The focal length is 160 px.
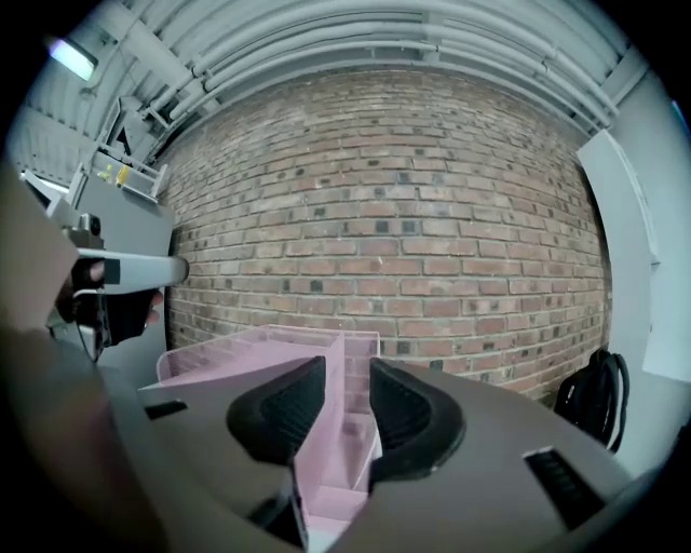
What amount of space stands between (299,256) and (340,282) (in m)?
0.158

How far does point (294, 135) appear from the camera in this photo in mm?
562

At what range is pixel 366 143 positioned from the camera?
503mm

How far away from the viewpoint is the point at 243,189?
57.6 cm

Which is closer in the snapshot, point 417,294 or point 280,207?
point 417,294

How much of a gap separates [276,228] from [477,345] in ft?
2.469

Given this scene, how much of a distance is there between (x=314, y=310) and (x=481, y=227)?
58.8 centimetres

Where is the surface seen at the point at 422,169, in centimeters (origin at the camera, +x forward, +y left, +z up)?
(46.5, -25.5, 36.8)

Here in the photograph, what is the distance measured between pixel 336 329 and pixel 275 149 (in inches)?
30.37

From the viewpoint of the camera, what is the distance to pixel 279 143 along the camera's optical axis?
57.1 cm

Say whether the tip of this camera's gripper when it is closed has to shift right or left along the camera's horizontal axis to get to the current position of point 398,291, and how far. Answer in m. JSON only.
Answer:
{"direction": "right", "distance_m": 0.153}

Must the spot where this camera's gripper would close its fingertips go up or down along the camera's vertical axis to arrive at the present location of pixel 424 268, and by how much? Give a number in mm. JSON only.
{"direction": "up", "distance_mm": 79}

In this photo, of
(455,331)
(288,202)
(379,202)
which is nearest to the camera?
(455,331)

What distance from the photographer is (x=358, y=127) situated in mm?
515

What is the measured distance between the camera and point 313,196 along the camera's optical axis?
516mm

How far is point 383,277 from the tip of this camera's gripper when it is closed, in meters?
0.375

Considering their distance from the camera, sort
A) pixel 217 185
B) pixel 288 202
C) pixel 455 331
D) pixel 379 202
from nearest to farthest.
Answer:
pixel 455 331 → pixel 379 202 → pixel 288 202 → pixel 217 185

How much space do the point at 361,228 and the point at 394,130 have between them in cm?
44.6

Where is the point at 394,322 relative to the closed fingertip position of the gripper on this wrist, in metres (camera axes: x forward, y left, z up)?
(0.337, -0.141, -0.074)

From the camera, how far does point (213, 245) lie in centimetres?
57.8

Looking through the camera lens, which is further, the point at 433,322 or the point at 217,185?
the point at 217,185

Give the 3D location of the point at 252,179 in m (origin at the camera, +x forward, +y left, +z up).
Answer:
(0.573, 0.403, 0.414)

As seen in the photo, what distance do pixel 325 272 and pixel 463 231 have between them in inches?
17.55

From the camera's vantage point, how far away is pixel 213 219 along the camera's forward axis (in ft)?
1.949

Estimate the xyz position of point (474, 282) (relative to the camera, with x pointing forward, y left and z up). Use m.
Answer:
(0.415, -0.379, -0.015)

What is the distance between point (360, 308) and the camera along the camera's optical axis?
0.462 meters
